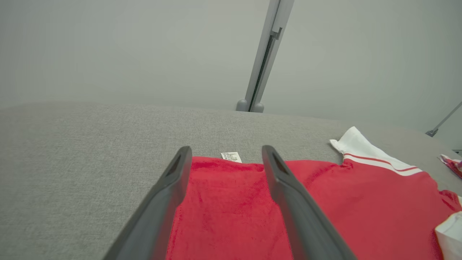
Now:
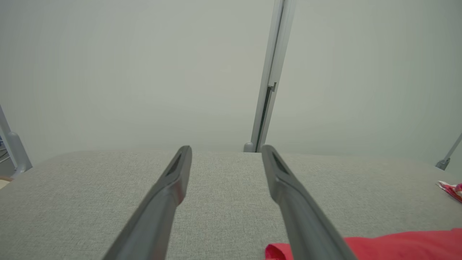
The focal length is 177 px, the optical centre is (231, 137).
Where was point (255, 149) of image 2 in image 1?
[249, 107]
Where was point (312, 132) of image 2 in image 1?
[312, 92]
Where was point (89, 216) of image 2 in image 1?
[43, 191]
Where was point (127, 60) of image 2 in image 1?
out of view
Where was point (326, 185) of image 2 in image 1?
[333, 155]
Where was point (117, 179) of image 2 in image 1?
[81, 140]
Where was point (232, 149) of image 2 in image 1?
[224, 106]
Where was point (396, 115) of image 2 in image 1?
[401, 80]
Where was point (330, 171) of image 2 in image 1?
[335, 138]
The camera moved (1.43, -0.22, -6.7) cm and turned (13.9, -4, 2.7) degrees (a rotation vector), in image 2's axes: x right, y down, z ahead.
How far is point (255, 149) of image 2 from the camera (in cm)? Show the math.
In image 1: (249, 107)
Lens distortion: small
Without the rotation = (249, 107) rotated by (-13.9, 4, -2.7) degrees = (261, 149)
Shift in x = 261 - 255 = 6 px, too small to triangulate
Depth by eye: about 81.4 cm
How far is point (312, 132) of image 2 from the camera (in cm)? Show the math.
In image 1: (312, 92)
Lens distortion: small
Without the rotation = (312, 92) rotated by (-13.9, 4, -2.7) degrees = (323, 131)
Shift in x = 323 - 312 = 11 px
Pixels from centre = 323 - 231 = 92 px
Depth = (focal length * move right - pixels from centre * move ahead) / shift = (177 * 1.43 - 92 * (-6.7)) / 11 = (253.11 - (-616.4)) / 11 = 869.51 / 11 = 79.0 cm
